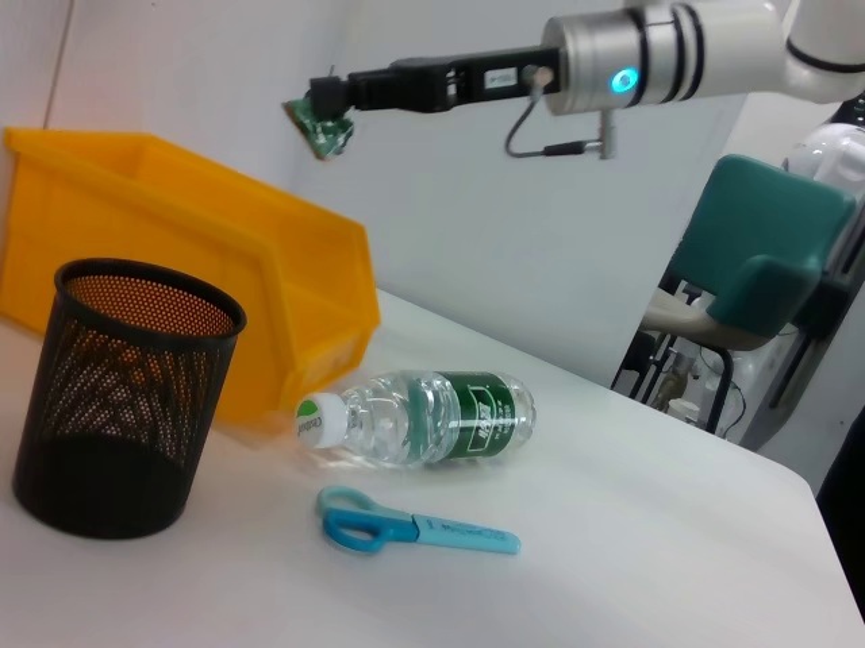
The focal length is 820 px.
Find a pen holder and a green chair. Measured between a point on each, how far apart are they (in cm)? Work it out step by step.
Pen holder: pixel (115, 392), depth ≈ 34.7 cm
Green chair: pixel (757, 277), depth ≈ 133.1 cm
Difference across the image ≈ 67.3 cm
Depth difference = 133.1 - 34.7 = 98.4 cm
Distance = √(difference across the image² + depth difference²) = √(67.3² + 98.4²) = 119.2 cm
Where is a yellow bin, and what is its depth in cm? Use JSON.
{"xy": [204, 258], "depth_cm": 46.7}
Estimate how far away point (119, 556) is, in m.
0.360
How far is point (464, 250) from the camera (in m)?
0.885
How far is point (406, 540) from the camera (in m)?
0.446
